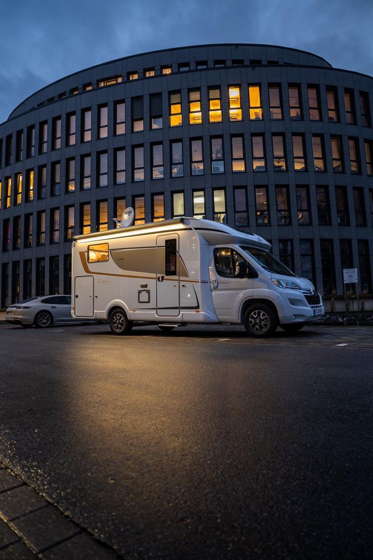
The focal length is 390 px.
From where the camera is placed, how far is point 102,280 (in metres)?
12.2

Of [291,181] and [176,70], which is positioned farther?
[176,70]

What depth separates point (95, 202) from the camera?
29.2 metres

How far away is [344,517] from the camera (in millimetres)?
1584

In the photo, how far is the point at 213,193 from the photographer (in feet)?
88.5

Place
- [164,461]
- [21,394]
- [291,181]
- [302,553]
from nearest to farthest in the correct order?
1. [302,553]
2. [164,461]
3. [21,394]
4. [291,181]

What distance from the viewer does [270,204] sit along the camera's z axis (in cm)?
2653

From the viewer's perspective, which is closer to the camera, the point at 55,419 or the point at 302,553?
the point at 302,553

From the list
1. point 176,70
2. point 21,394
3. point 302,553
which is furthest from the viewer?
point 176,70

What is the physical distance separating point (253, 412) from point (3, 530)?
2.05 metres

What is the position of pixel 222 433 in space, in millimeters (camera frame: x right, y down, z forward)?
(245, 1044, 2664)

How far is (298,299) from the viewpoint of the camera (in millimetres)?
9648

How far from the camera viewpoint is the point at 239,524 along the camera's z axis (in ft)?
5.10

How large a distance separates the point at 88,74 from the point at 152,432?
37.3m

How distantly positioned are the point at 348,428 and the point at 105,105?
32235 millimetres

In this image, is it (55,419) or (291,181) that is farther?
(291,181)

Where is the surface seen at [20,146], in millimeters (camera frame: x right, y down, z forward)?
(-14647, -11764, 34469)

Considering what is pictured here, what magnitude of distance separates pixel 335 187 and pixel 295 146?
4036 millimetres

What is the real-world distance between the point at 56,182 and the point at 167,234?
78.2ft

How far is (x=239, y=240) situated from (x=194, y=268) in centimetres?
144

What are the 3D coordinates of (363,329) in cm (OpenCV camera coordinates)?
(493, 139, 1088)

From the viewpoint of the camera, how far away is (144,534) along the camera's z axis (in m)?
1.51

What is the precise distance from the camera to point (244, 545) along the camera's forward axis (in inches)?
56.0
